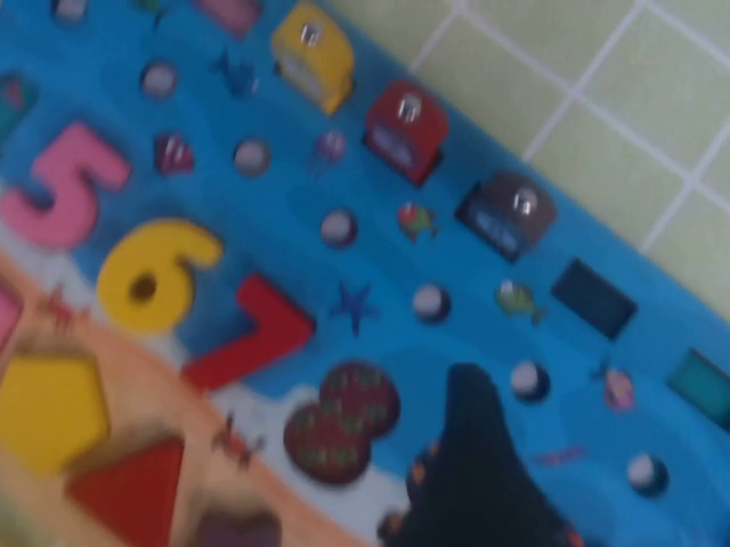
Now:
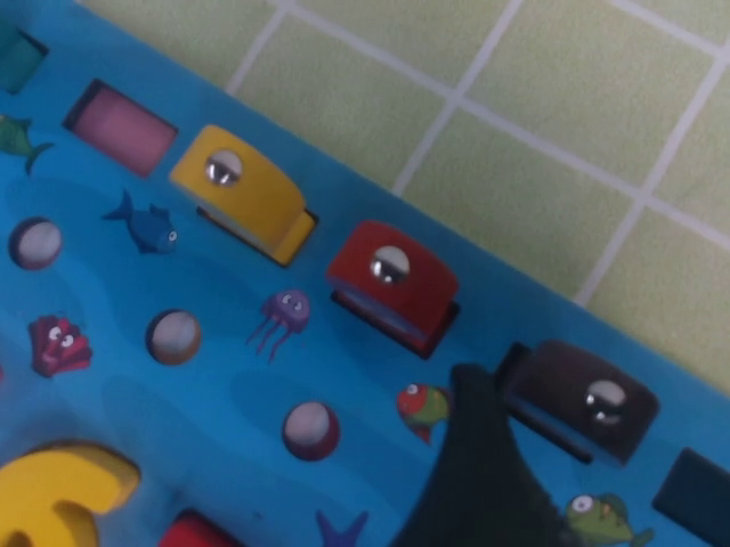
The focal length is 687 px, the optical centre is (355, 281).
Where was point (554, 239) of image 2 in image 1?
[513, 116]
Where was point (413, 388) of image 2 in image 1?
[408, 205]
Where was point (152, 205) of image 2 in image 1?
[241, 63]
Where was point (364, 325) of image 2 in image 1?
[380, 161]
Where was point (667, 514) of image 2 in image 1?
[557, 294]
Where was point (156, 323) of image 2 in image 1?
[239, 146]
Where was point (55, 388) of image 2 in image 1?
[169, 182]
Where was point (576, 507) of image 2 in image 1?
[502, 286]
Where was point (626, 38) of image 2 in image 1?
out of view
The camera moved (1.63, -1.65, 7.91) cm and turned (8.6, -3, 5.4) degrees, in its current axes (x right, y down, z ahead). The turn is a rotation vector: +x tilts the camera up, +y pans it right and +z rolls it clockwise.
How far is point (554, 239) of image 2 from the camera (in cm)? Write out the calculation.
In image 1: (513, 116)
Lens distortion: small
Corrected for the turn = (513, 116) rotated by (-8.6, 3, -5.4) degrees = (535, 205)
Parallax in y = 205 − 239 = -34 px
Pixels from centre = 205 − 281 = -76 px
Depth = (focal length × move down − pixels from centre × move ahead) ÷ parallax = (687 × (-1.65) − (-76) × 7.91) ÷ (-34) = (-1133.55 − (-601.16)) ÷ (-34) = -532.39 ÷ (-34) = 15.7 cm
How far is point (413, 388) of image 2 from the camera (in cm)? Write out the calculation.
In image 1: (408, 205)
Lens distortion: small
Corrected for the turn = (408, 205) rotated by (-8.6, 3, -5.4) degrees = (441, 302)
Parallax in y = 302 − 388 = -86 px
Pixels from centre = 302 − 281 = 21 px
Depth = (focal length × move down − pixels from centre × move ahead) ÷ parallax = (687 × (-1.65) − 21 × 7.91) ÷ (-86) = (-1133.55 − 166.11) ÷ (-86) = -1299.66 ÷ (-86) = 15.1 cm
